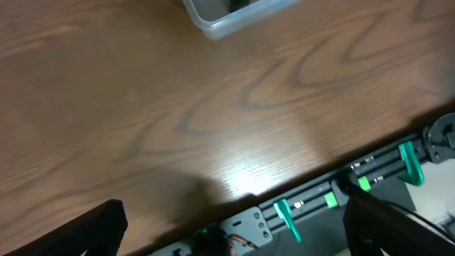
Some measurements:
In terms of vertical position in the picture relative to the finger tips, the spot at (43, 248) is further down.
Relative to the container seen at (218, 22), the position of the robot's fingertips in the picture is lower.
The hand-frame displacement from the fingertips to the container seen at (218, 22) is 13 millimeters to the left, 65 millimeters up and 239 millimeters forward.
